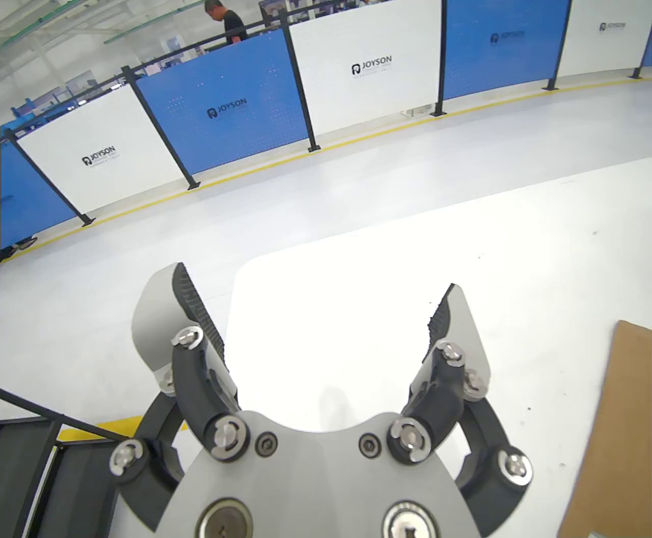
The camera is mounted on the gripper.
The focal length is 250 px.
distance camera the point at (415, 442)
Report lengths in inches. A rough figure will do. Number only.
2
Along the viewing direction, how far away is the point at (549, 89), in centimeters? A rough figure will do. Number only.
242
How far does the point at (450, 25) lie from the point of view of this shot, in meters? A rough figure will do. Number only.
1.93
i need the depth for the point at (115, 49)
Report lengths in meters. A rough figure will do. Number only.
3.24
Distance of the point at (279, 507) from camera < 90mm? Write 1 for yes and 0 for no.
1
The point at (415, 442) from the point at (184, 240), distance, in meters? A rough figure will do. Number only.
2.14
